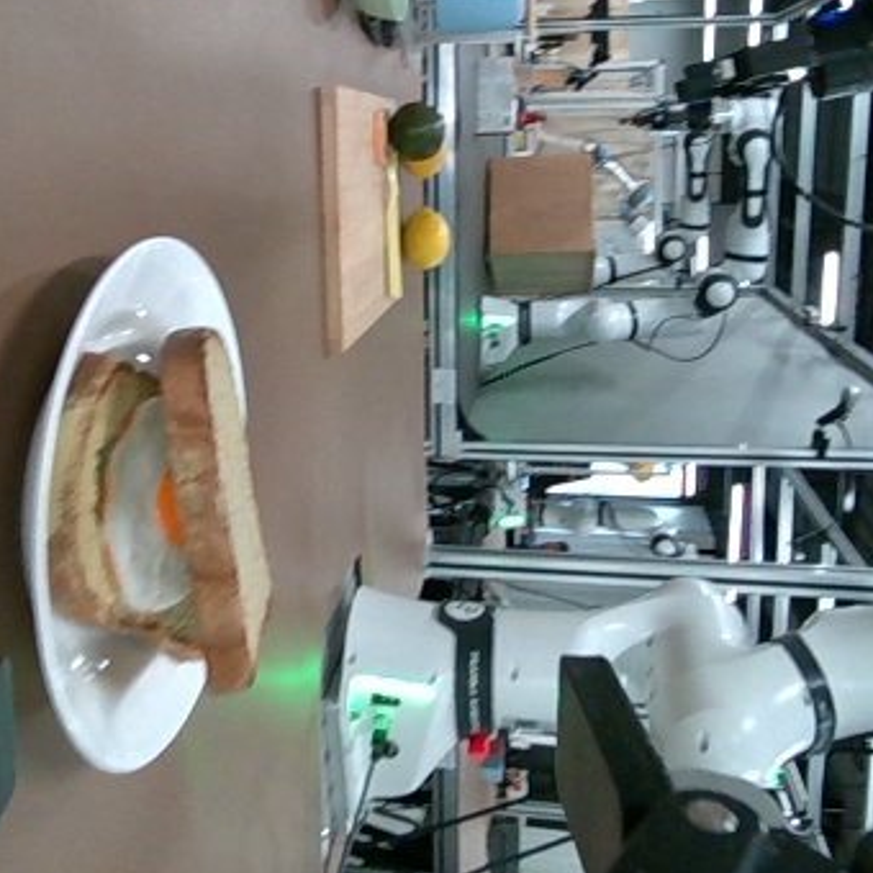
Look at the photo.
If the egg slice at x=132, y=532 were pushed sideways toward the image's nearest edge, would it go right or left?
Left.
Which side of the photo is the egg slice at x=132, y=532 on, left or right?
Left.
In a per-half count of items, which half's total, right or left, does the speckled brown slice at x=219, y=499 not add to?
Right.
